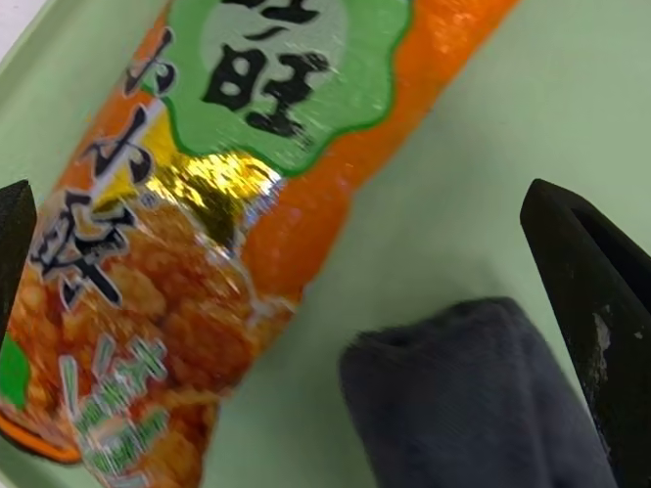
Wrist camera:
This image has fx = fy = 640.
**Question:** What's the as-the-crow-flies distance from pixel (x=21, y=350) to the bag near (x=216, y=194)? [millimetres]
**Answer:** Approx. 67 mm.

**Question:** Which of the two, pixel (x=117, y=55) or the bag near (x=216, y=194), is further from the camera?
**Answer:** Pixel (x=117, y=55).

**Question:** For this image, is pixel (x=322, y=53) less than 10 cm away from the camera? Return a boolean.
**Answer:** False

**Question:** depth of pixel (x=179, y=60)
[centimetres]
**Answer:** Approx. 16.8 cm.

